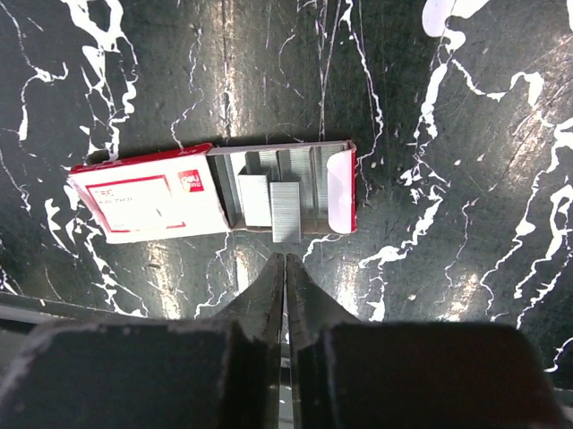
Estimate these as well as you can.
Input: How far does the open red-and-white box located at (x=143, y=200) lie from the point of view of this shot? Tell me briefly.
Output: Roughly 15.7 cm.
Input: Camera distance of pixel (x=413, y=213)? Tell me briefly.
Output: Approximately 15.1 cm.
Input: Find the depth of pixel (x=102, y=157). Tell me briefly.
Output: Its depth is about 16.3 cm.
Input: How far is pixel (x=43, y=72) from where the picture was taken? Tell me briefly.
Output: Depth: 14.5 cm.
Input: What's the range from the camera to pixel (x=129, y=404)? Tell me briefly.
Output: Looks like 2.9 cm.
Input: Q: distance between the open red-and-white box located at (x=143, y=200) and pixel (x=246, y=34)? Tell me briefly.
Output: That's roughly 8.3 cm.
Input: In three-dimensional space, how far apart are pixel (x=126, y=71) and pixel (x=43, y=72)? Tell me briefly.
Output: Around 3.9 cm, point to point.
